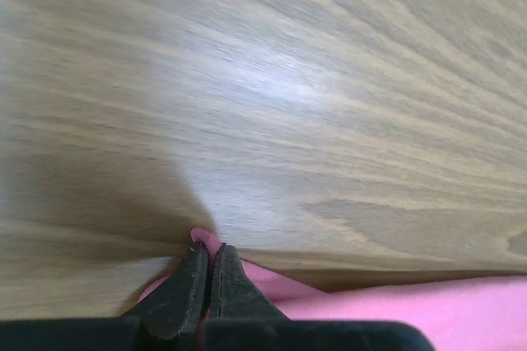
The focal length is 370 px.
Input: Do you know how far the fingertips are from the cloth near <473, 320>? Reply in plain English.
Output: The cloth near <473, 320> sits 0.23 meters from the gripper's fingertips.
